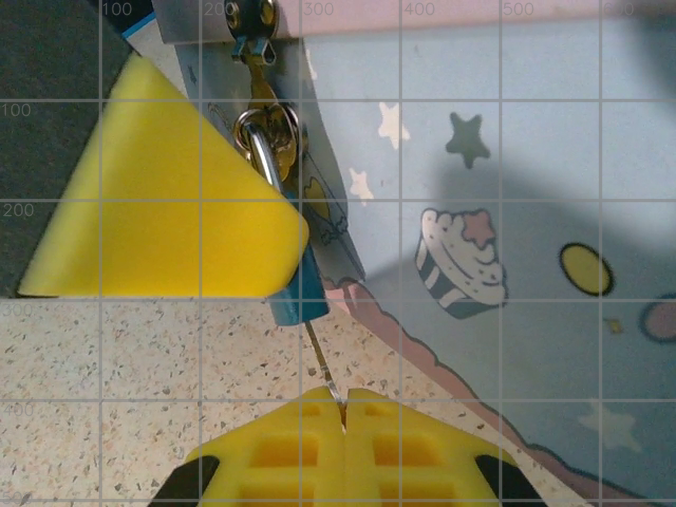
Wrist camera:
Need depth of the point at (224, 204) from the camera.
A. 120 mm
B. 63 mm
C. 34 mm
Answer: B. 63 mm
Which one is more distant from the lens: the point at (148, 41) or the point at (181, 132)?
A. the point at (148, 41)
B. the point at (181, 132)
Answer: A. the point at (148, 41)
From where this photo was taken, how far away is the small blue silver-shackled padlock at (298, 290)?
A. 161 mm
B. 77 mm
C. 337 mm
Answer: B. 77 mm
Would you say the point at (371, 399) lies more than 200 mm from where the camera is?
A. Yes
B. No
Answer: B. No
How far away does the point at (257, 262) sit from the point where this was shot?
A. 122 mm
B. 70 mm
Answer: B. 70 mm
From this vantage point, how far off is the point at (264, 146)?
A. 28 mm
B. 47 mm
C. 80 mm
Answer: C. 80 mm
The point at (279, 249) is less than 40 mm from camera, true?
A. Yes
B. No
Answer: B. No
